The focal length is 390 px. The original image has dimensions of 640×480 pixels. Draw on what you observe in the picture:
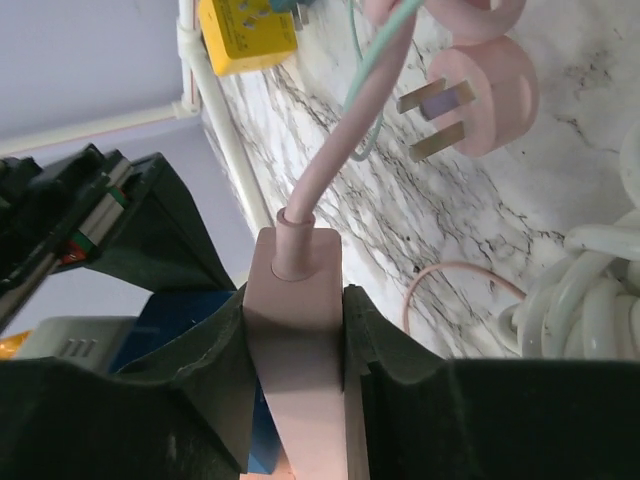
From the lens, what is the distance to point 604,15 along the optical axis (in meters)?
0.123

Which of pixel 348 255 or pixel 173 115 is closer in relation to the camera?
pixel 348 255

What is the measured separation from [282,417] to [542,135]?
5.81 inches

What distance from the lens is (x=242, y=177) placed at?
0.555 meters

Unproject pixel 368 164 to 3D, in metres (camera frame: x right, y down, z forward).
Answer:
(0.033, -0.057, 0.279)

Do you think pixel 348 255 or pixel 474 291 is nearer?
pixel 474 291

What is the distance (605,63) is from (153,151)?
0.793 meters

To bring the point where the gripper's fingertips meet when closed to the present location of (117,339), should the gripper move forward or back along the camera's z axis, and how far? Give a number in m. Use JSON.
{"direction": "forward", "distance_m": 0.020}

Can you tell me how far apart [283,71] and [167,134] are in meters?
0.538

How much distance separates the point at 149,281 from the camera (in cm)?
18.2

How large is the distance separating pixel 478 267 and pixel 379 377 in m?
0.162

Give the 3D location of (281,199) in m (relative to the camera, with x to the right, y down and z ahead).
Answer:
(-0.051, -0.056, 0.488)

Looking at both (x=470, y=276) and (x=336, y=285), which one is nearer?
(x=336, y=285)

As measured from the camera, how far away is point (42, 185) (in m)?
0.126

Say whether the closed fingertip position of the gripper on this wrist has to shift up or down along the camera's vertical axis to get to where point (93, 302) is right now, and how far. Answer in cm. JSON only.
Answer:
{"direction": "down", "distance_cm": 7.3}

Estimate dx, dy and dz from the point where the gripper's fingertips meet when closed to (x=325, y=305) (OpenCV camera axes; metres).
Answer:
(0.007, -0.002, -0.041)

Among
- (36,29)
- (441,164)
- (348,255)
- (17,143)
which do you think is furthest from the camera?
(17,143)

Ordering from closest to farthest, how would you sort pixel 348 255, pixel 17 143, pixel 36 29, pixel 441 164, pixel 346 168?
pixel 441 164, pixel 346 168, pixel 348 255, pixel 36 29, pixel 17 143

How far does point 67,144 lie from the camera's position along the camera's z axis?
0.708 metres

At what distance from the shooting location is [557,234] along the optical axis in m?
0.163

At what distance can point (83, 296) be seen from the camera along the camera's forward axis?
0.621 metres

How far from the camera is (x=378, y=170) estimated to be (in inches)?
10.64

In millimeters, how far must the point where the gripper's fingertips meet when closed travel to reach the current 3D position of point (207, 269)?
52

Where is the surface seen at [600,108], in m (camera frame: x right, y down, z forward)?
(0.095, -0.047, 0.133)

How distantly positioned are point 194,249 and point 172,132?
73.2 cm

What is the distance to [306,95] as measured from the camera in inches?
13.03

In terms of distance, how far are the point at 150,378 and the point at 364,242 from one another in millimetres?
267
